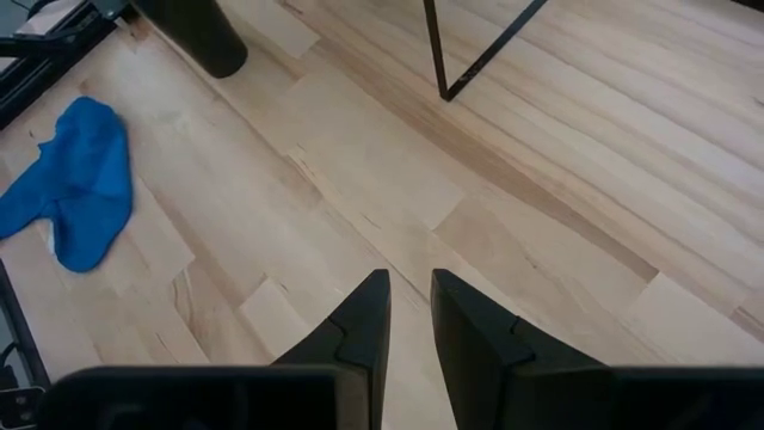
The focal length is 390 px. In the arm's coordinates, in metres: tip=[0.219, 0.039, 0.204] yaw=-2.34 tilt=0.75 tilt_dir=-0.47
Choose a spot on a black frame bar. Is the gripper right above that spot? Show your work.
Black frame bar: at (449, 91)
Spot straight below the gripper: (467, 334)
Gap right in the picture ≈ -0.001 m
Gap up in the picture ≈ 0.238 m
Picture right, in the arm's axes = (cos(yaw), sin(yaw)) = (cos(-2.34), sin(-2.34)) = (-0.696, -0.718)
Picture up, in the arm's axes = (-sin(yaw), cos(yaw)) = (0.718, -0.696)
Move = gap right × picture right + gap up × picture up = -0.001 × (-0.696, -0.718) + 0.238 × (0.718, -0.696) = (0.172, -0.165) m
Goal = tip + move = (0.219, 0.039) + (0.172, -0.165) = (0.391, -0.126) m
Length of the move = √(0.172² + (-0.165)²) = 0.238 m
Lined up (within 0.02 m)? 0.238 ≥ 0.02, so no
